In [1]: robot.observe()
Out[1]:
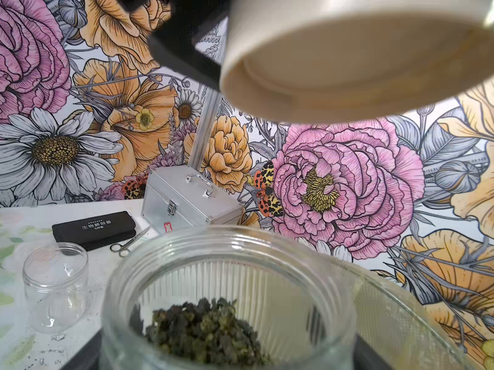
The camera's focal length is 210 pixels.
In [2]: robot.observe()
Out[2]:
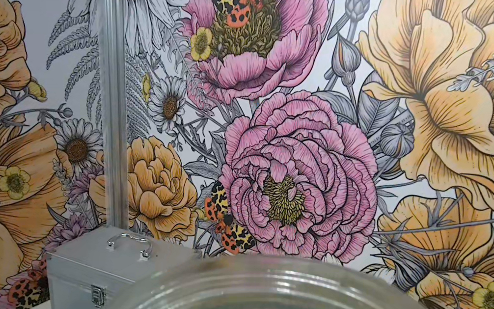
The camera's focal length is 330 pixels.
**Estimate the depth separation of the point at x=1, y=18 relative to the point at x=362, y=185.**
Depth difference is 4.1 in.

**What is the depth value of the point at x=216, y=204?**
Maybe 28.9 in.

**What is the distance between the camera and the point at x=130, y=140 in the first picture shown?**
I'd say 24.6 in.

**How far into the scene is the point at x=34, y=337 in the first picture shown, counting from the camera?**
Somewhere near 11.3 in.

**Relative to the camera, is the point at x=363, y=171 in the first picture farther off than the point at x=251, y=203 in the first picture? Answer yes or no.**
no

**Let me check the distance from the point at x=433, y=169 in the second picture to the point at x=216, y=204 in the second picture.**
About 17.2 in, straight-line.

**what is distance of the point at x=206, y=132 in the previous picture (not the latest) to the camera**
31.1 in.

